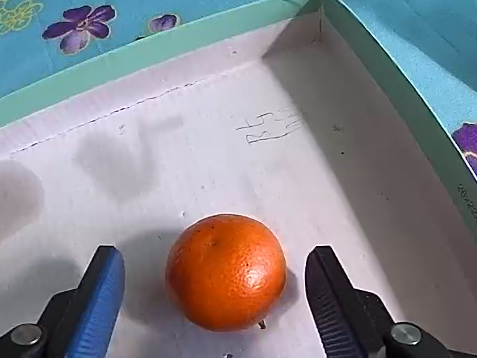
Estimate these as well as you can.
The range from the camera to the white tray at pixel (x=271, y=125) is 7in.
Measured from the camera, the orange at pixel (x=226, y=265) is 4in away.
